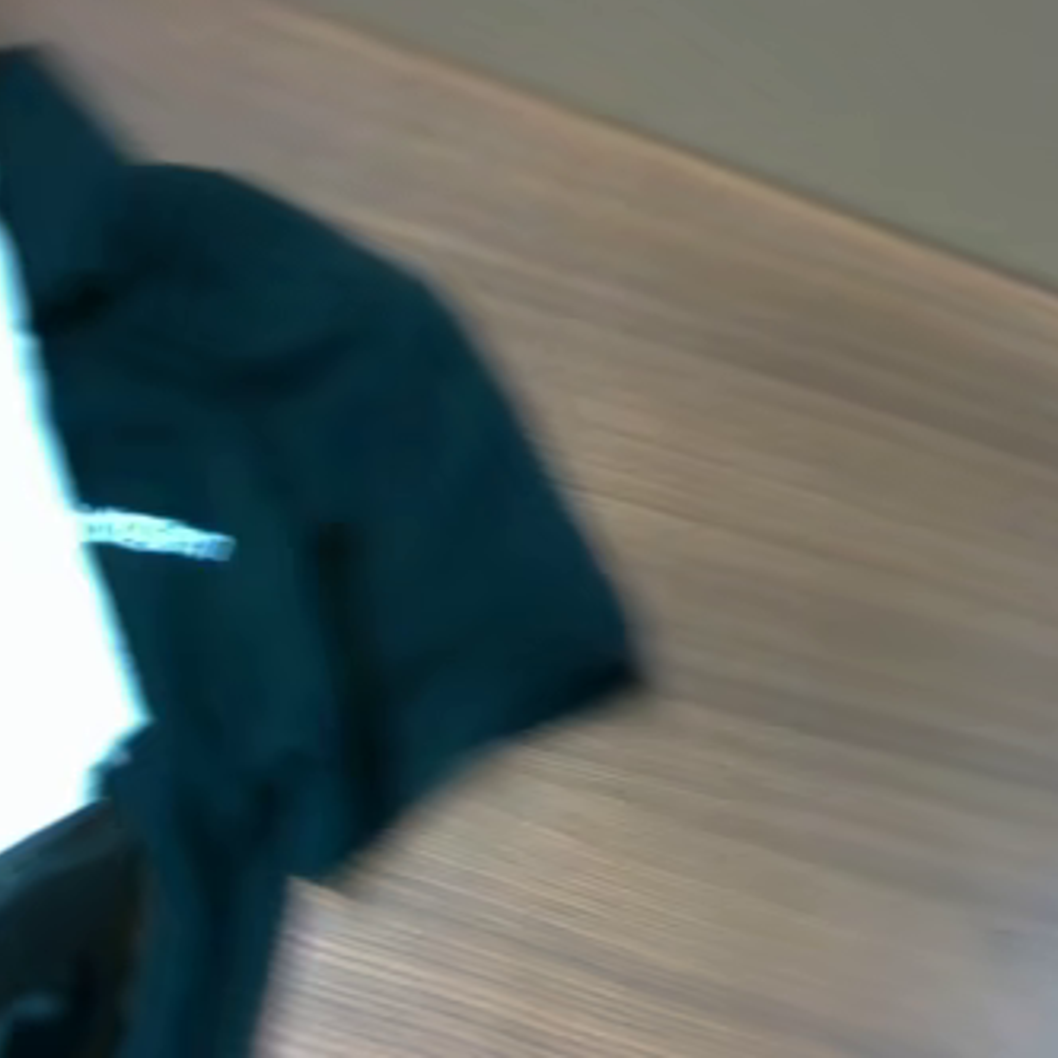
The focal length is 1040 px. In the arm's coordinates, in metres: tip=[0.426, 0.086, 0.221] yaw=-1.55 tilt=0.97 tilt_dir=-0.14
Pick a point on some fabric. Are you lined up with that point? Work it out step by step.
Fabric: at (282, 409)
Spot straight below the gripper: (441, 982)
Gap right in the picture ≈ -0.069 m
Gap up in the picture ≈ 0.172 m
Picture right, in the arm's axes = (cos(yaw), sin(yaw)) = (cos(-1.55), sin(-1.55)) = (0.021, -1.000)
Picture up, in the arm's axes = (-sin(yaw), cos(yaw)) = (1.000, 0.021)
Move = gap right × picture right + gap up × picture up = -0.069 × (0.021, -1.000) + 0.172 × (1.000, 0.021) = (0.171, 0.073) m
Goal = tip + move = (0.426, 0.086) + (0.171, 0.073) = (0.597, 0.159) m
Length of the move = √(0.171² + 0.073²) = 0.186 m
Lined up (within 0.02 m)? 0.186 ≥ 0.02, so no
